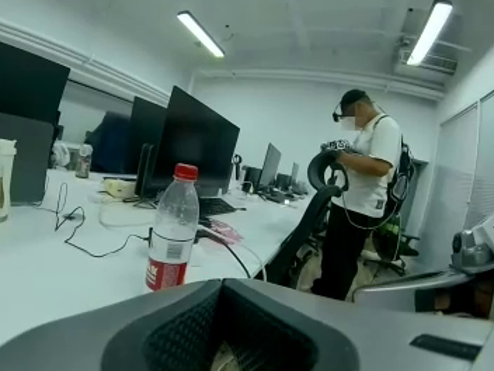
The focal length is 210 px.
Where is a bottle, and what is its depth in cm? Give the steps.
Pixel: (173, 231)
Edge pixels: (154, 223), (196, 232)
Apparent size = √((196 - 154)² + (232 - 223)²) = 43 px
Physical size ≈ 6.0 cm
Depth = focal length × physical size / apparent size = 210 × 6.0 / 43 = 29.3 cm
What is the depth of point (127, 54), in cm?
295.8
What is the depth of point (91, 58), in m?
2.446
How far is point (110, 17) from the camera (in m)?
2.496
